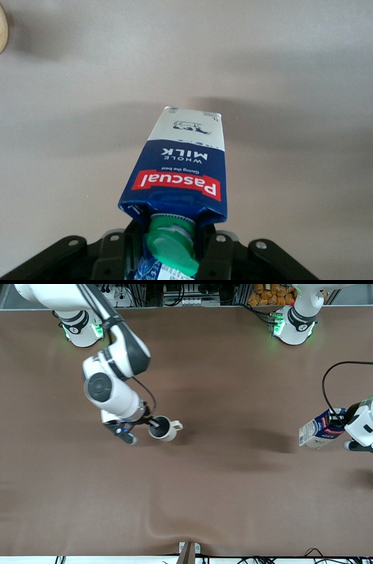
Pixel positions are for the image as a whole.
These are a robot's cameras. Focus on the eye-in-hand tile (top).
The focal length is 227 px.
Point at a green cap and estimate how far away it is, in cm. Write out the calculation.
Location: (172, 248)
Opposite edges: (166, 265), (184, 217)
Size in pixels = √((184 - 166)² + (265 - 217)²) = 51 px
Physical size ≈ 3.1 cm
Depth = focal length · physical size / size in pixels = 227 · 3.1 / 51 = 13.8 cm
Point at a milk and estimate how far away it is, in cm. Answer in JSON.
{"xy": [181, 169], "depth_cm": 15.7}
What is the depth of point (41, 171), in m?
0.492
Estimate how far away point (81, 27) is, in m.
0.382
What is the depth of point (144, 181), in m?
0.146
